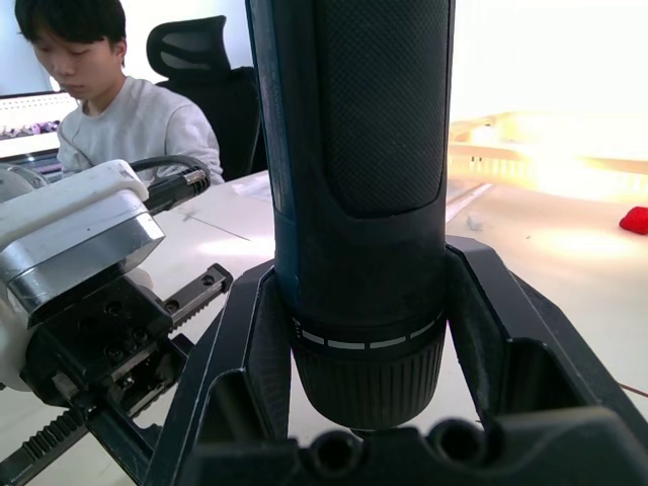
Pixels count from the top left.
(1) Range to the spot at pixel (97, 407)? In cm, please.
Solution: 12.9 centimeters
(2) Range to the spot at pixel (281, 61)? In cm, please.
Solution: 6.3 centimeters
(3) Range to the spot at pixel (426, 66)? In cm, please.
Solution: 6.3 centimeters
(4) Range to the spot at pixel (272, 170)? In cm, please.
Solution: 7.4 centimeters
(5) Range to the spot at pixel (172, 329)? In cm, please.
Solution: 15.4 centimeters
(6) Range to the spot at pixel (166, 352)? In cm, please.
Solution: 15.1 centimeters
